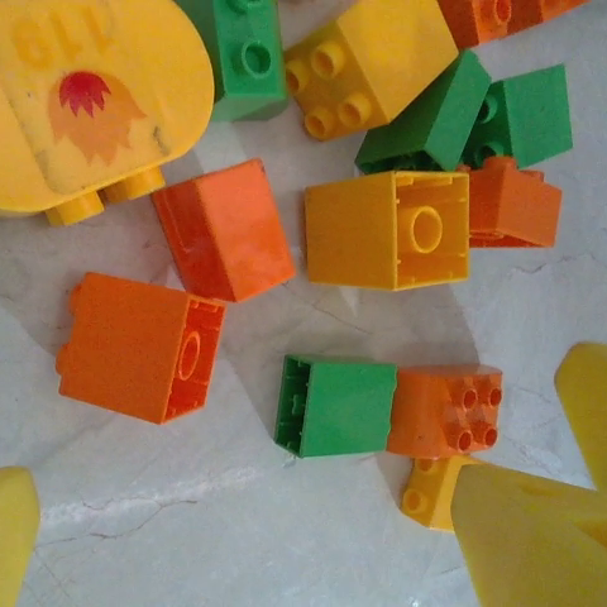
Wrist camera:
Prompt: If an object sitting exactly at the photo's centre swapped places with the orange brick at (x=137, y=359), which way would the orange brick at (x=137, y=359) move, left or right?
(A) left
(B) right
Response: B

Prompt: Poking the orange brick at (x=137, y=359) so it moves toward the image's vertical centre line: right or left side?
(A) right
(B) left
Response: B

